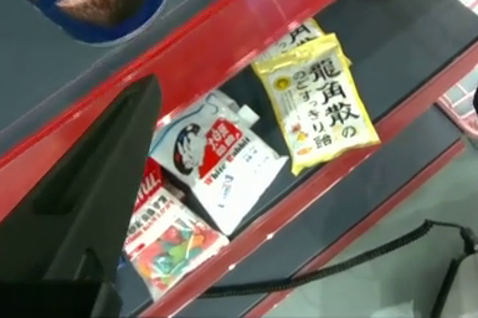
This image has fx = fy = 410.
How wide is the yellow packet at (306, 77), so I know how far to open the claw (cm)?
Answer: Around 12.6 cm across.
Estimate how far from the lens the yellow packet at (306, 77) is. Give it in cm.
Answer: Looks like 62.9 cm.
